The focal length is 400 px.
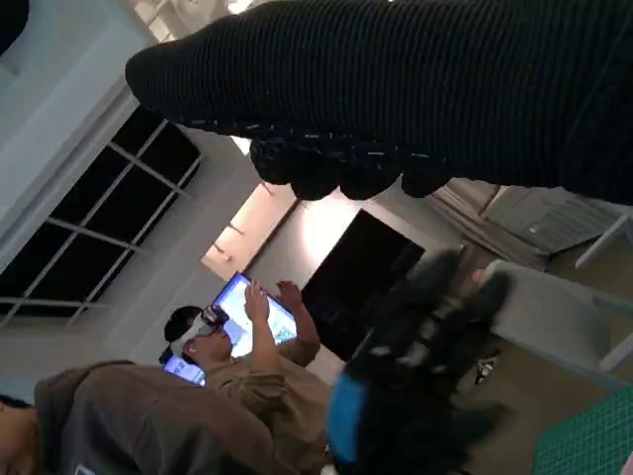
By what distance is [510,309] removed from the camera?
1007mm

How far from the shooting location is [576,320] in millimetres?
1019

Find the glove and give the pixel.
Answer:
[396,89]
